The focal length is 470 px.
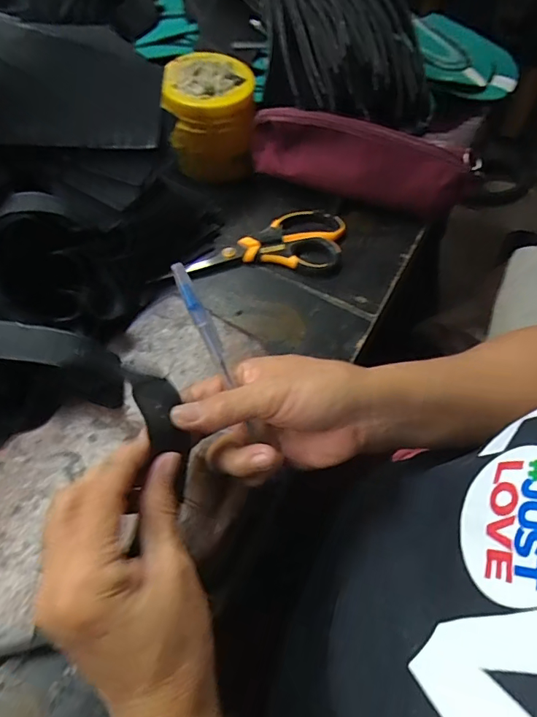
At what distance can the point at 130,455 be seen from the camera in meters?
0.232

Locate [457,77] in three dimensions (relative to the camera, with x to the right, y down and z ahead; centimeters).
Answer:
(24.7, -36.7, 61.4)

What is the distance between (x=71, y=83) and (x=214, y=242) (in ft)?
0.592

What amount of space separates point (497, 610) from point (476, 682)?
0.103 ft

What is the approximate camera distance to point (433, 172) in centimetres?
45.9

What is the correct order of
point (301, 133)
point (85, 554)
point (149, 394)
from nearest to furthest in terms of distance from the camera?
point (85, 554), point (149, 394), point (301, 133)

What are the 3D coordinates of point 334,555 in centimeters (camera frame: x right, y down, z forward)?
(4.5, 13.5, 32.4)

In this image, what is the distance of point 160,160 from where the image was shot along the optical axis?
0.401 metres

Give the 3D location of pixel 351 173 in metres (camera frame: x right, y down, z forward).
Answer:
(0.083, -0.186, 0.474)

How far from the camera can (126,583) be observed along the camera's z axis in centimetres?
20.3

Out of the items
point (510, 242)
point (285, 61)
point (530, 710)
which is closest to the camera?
point (530, 710)

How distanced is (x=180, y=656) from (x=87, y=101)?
385 mm

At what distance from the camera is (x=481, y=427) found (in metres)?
0.303

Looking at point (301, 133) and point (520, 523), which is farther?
point (301, 133)

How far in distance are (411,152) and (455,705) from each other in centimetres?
42.9

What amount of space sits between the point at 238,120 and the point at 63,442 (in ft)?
1.099

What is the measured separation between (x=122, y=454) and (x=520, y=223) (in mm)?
1783

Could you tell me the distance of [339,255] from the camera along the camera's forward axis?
46.8cm

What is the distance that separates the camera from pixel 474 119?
0.604 m

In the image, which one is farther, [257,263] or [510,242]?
[510,242]

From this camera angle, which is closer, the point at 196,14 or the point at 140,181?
the point at 140,181

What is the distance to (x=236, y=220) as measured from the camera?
0.501 meters

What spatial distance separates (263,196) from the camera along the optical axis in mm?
516
